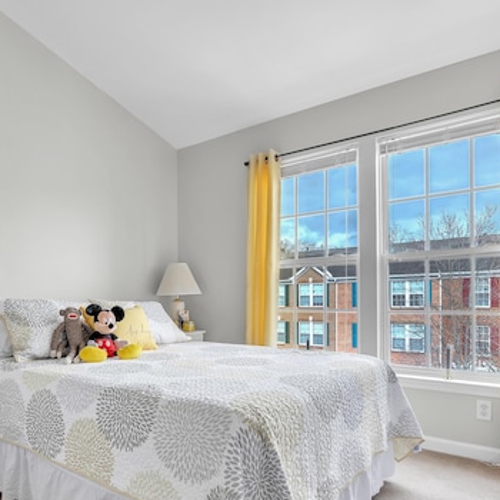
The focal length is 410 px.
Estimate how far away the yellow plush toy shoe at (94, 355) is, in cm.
214.6
